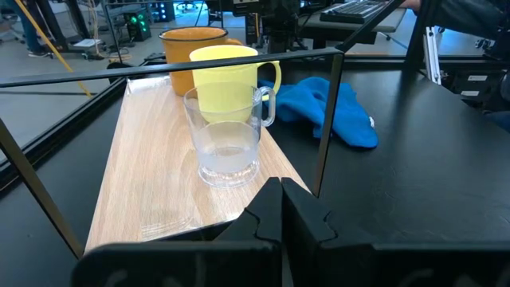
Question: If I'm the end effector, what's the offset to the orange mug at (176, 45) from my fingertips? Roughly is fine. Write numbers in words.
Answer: one hundred thirty-four millimetres left, sixty-six millimetres up and three hundred twenty-one millimetres forward

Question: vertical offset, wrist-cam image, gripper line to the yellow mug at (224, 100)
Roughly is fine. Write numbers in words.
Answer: seven millimetres up

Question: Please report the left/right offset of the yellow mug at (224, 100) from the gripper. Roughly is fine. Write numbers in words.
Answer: forty-six millimetres left

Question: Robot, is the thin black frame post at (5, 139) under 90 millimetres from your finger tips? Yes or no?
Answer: no

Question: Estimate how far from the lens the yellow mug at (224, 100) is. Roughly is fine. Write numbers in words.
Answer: two hundred seventy-five millimetres

